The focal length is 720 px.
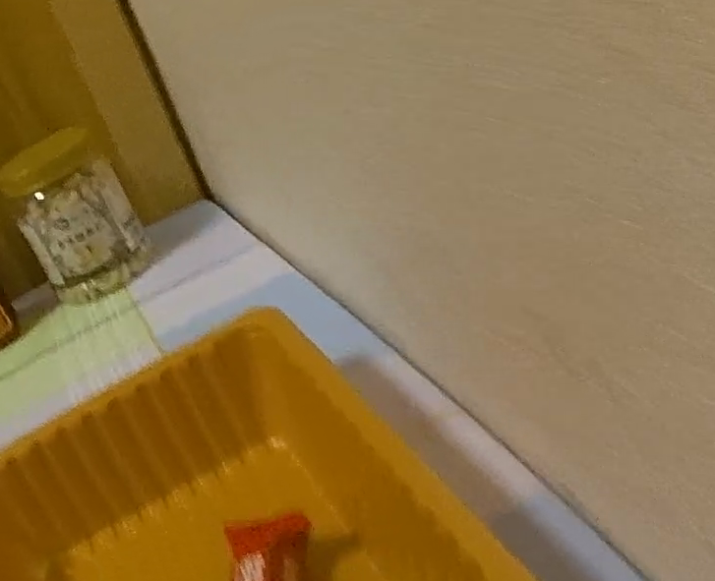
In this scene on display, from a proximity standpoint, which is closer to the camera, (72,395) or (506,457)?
(506,457)

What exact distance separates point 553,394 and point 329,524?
0.406 feet

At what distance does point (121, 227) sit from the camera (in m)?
0.619

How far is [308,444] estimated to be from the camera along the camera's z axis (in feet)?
1.185

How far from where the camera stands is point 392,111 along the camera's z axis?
0.305 metres

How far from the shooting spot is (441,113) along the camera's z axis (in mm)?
269

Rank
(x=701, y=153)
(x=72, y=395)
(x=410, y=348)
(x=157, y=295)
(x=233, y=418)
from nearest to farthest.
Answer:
(x=701, y=153) < (x=233, y=418) < (x=410, y=348) < (x=72, y=395) < (x=157, y=295)

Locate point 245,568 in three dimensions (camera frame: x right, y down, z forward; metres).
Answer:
(-0.046, 0.114, 0.286)

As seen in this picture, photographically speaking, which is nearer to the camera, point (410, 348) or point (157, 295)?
point (410, 348)

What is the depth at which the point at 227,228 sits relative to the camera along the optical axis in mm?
663

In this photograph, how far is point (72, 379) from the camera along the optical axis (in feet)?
1.720

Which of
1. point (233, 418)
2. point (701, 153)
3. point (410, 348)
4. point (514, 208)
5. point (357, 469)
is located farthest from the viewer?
point (410, 348)

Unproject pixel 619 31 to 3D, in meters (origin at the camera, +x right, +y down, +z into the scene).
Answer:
(0.066, -0.067, 0.169)

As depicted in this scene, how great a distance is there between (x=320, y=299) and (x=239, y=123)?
0.468 ft

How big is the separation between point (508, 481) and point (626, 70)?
216 millimetres

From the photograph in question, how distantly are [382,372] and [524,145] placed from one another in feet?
0.733

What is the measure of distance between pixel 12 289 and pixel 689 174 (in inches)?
25.88

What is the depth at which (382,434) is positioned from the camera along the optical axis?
0.935 ft

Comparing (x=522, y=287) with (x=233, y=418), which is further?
(x=233, y=418)

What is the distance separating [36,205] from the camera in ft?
1.902

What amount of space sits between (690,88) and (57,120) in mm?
619

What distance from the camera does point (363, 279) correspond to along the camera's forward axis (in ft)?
1.449

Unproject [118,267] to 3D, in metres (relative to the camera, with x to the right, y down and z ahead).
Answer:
(-0.206, -0.024, 0.621)
